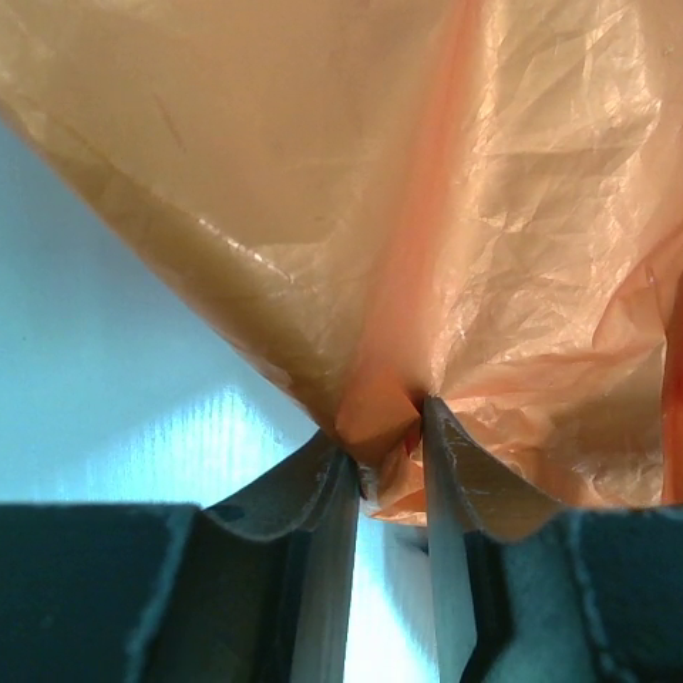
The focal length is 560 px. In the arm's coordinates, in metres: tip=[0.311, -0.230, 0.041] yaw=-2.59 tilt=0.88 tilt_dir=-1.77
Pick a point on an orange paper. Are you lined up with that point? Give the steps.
Orange paper: pixel (508, 214)
Where the gripper would land if it went straight down: (399, 409)
Gap right in the picture ≈ 0.036 m
Gap up in the picture ≈ 0.049 m
Picture right, in the arm's axes = (cos(yaw), sin(yaw)) = (cos(-2.59), sin(-2.59)) = (-0.852, -0.524)
Picture up, in the arm's axes = (-sin(yaw), cos(yaw)) = (0.524, -0.852)
Move = gap right × picture right + gap up × picture up = 0.036 × (-0.852, -0.524) + 0.049 × (0.524, -0.852) = (-0.005, -0.061) m
New position = tip + move = (0.311, -0.230) + (-0.005, -0.061) = (0.306, -0.291) m
Distance to move = √((-0.005)² + (-0.061)²) = 0.061 m
Lined up (within 0.02 m)? 0.061 ≥ 0.02, so no
